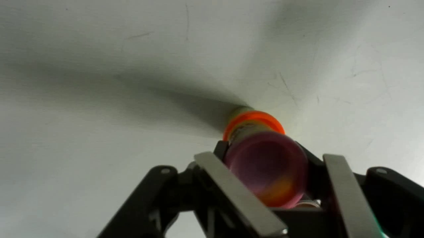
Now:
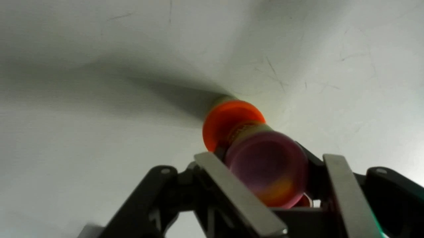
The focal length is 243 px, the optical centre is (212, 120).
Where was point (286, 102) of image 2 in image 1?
[298, 116]
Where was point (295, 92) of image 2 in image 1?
[308, 106]
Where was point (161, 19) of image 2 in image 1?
[178, 37]
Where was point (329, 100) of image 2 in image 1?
[341, 114]
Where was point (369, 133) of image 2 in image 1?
[380, 147]
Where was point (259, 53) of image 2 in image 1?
[272, 69]
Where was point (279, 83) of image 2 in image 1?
[291, 98]
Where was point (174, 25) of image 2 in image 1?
[190, 43]
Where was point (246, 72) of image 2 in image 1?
[259, 87]
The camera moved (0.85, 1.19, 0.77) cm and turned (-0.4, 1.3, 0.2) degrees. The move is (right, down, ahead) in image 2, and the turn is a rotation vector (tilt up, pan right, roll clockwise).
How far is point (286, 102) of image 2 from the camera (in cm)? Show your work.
Same point in image 1: (298, 116)
Lens distortion: small
With the camera's turn undone = (298, 116) rotated by (0.4, -1.3, -0.2) degrees = (292, 114)
Disparity in y = 114 - 102 = 12 px
Pixels from centre = 114 - 120 = -6 px
Depth = (focal length × move down - pixels from centre × move ahead) / disparity = (243 × 1.19 - (-6) × 0.77) / 12 = (289.17 - (-4.62)) / 12 = 293.79 / 12 = 24.5 cm
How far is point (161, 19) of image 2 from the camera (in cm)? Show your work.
Same point in image 1: (178, 37)
Lens distortion: small
With the camera's turn undone = (178, 37) rotated by (0.4, -1.3, -0.2) degrees = (172, 35)
Disparity in y = 35 - 19 = 16 px
Pixels from centre = 35 - 120 = -85 px
Depth = (focal length × move down - pixels from centre × move ahead) / disparity = (243 × 1.19 - (-85) × 0.77) / 16 = (289.17 - (-65.45)) / 16 = 354.62 / 16 = 22.2 cm
